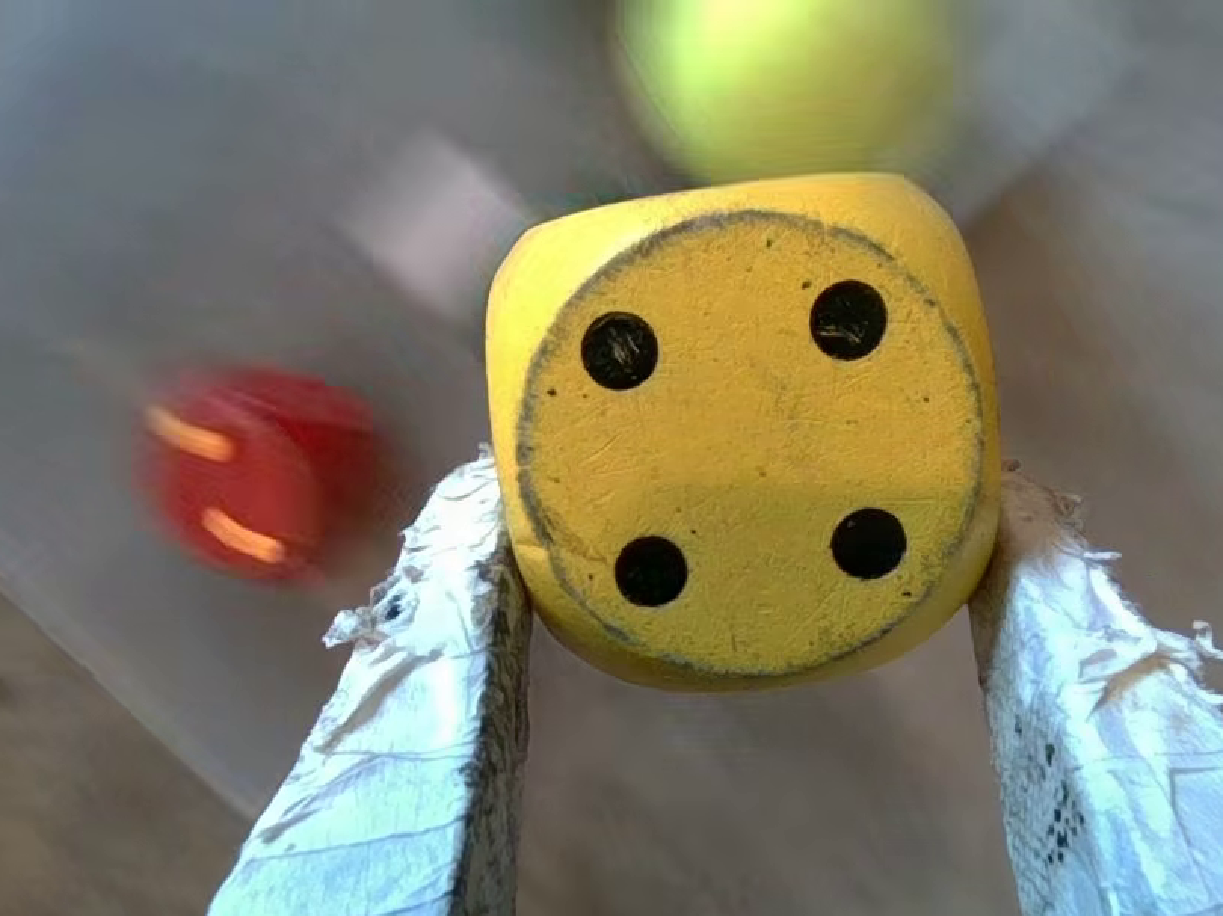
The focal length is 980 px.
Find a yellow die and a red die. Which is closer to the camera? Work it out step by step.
Yellow die: pixel (748, 429), depth ≈ 10.5 cm
Red die: pixel (254, 468), depth ≈ 26.7 cm
Depths: 10.5 < 26.7
Answer: yellow die
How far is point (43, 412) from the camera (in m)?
0.338
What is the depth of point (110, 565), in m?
0.345
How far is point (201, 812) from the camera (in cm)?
36.0
